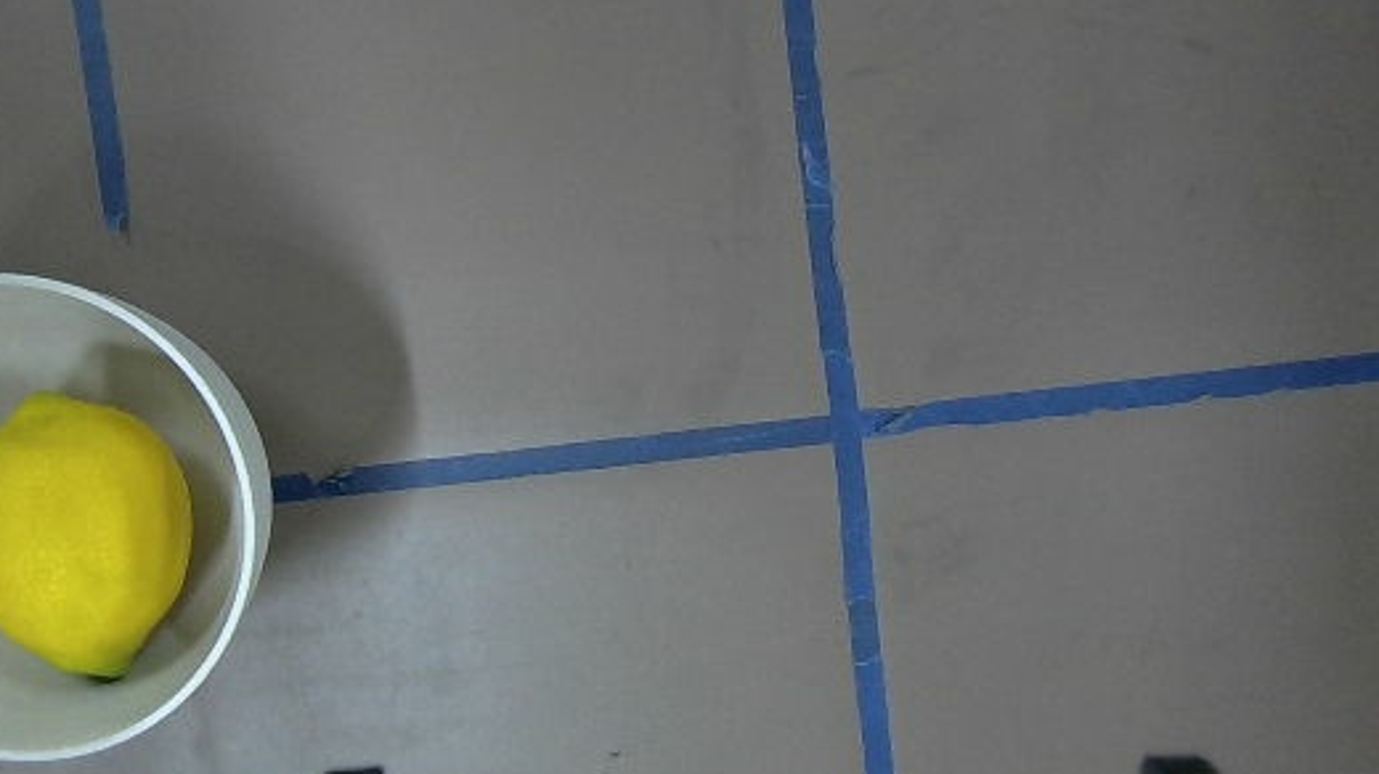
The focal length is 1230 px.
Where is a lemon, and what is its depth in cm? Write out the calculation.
Position in the image: (72, 491)
Opposite edges: (19, 642), (132, 416)
Apparent span = √((132 - 19)² + (642 - 416)²) = 253 px
True span ≈ 7.7 cm
Distance from the camera = focal length · true span / apparent span = 1230 · 7.7 / 253 = 37.4 cm
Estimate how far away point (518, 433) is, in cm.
43.3
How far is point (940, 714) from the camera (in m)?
0.436
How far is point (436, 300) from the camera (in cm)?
42.9
